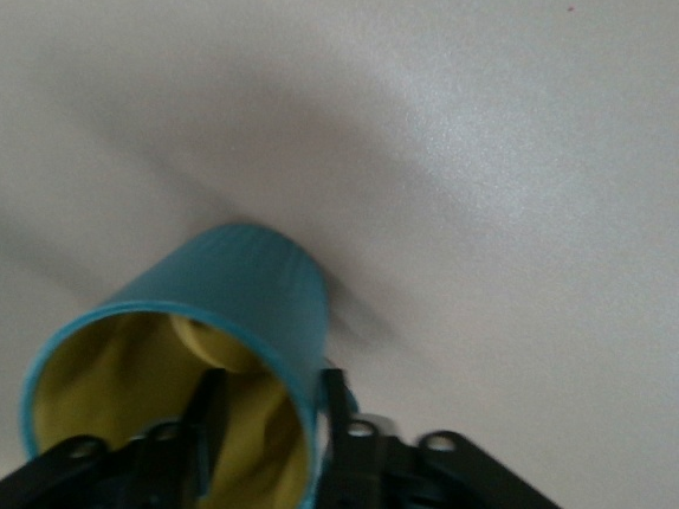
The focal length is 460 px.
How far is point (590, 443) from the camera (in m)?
0.208
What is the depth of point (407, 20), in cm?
17.5
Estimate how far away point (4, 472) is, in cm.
25.0
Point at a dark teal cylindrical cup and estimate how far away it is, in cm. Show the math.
Pixel: (238, 290)
Opposite edges: (40, 351), (318, 372)
Apparent span = √((318 - 40)² + (372 - 351)²) = 279 px
Physical span ≈ 8.4 cm
Distance = focal length × physical span / apparent span = 460 × 8.4 / 279 = 13.8 cm
